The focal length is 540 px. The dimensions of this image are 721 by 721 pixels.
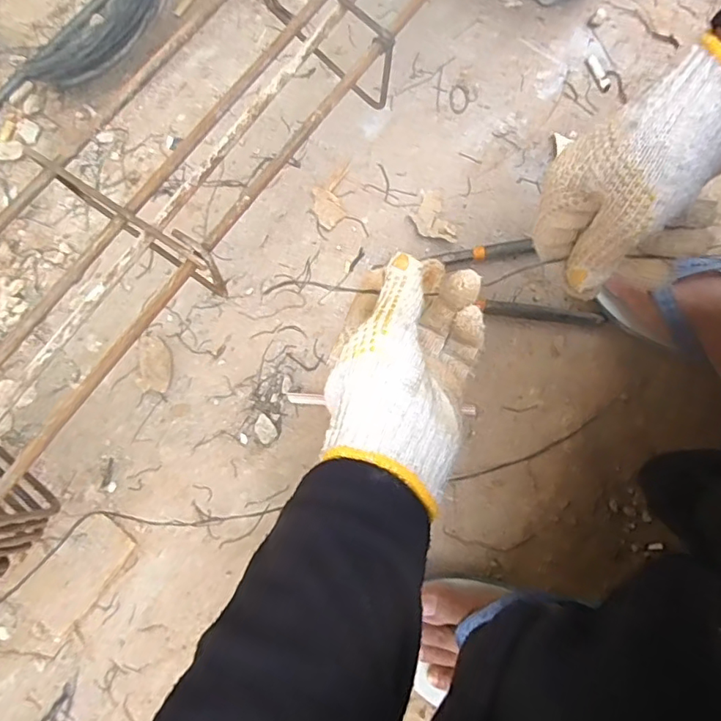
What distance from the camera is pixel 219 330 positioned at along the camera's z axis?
1.748 ft

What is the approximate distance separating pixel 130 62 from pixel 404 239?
0.37 m

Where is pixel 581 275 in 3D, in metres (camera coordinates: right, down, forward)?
(0.132, -0.051, 0.314)

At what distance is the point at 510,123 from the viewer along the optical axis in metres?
0.54

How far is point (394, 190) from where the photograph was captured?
0.55 meters

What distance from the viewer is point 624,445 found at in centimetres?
50.5

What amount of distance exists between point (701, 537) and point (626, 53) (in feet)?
1.62

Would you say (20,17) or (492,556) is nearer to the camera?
(492,556)

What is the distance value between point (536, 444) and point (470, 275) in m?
0.25

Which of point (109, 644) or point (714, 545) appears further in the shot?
point (109, 644)

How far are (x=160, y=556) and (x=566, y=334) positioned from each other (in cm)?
42.2

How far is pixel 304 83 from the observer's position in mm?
562

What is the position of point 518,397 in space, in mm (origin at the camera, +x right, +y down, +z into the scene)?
(149, 33, 508)

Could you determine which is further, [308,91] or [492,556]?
[308,91]

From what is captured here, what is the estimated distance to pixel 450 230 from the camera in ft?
1.76

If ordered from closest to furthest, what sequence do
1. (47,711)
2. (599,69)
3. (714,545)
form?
(714,545) → (47,711) → (599,69)

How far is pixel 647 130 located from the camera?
24.9 centimetres

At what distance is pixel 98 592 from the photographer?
0.50 meters

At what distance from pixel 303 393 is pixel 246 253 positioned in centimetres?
15.4

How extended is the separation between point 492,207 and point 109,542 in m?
0.48

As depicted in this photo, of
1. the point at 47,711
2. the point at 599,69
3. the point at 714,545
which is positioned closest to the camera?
the point at 714,545

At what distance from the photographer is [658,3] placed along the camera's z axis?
21.73 inches

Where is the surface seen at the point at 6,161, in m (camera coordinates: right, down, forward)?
(-0.374, -0.213, 0.562)
